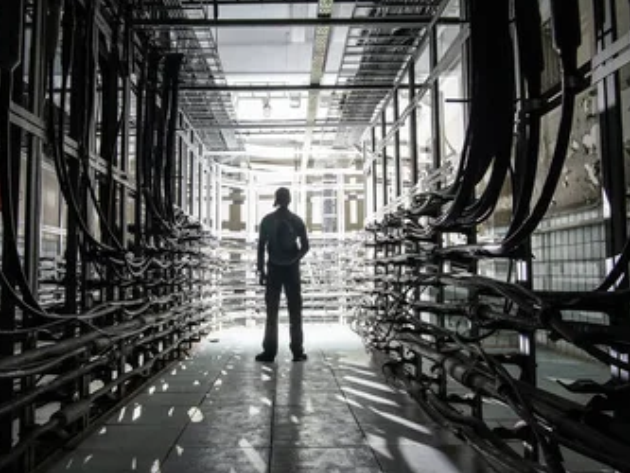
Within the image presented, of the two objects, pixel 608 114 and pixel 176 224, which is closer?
pixel 608 114

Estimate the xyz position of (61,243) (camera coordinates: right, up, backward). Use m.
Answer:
(-3.40, -0.09, -7.52)

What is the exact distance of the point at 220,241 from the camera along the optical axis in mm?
8430

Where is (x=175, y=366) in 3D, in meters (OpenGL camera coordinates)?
(-1.21, -1.11, -4.92)

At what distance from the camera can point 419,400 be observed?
11.1 feet

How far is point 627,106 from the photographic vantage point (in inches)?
196

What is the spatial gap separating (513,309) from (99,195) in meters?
2.63

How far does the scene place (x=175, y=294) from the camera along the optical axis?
4.88 m

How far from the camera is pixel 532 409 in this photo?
5.71ft

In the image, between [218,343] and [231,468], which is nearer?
[231,468]

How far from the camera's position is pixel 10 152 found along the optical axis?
2.08 meters

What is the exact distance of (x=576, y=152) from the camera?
5.86 metres

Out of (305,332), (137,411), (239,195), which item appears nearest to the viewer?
(137,411)

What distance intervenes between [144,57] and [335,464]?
11.3ft

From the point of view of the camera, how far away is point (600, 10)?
1.95m

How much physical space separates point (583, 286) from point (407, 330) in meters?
2.60

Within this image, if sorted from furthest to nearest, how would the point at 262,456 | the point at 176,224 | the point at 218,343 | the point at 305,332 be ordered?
the point at 305,332 → the point at 218,343 → the point at 176,224 → the point at 262,456

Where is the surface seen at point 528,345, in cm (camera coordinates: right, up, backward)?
(85, -44, -238)

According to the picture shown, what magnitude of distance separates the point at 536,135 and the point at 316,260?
7.50 meters

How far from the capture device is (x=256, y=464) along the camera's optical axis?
7.52 ft

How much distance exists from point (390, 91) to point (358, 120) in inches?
53.1

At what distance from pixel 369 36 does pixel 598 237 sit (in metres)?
2.73

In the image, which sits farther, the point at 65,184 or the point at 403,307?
the point at 403,307
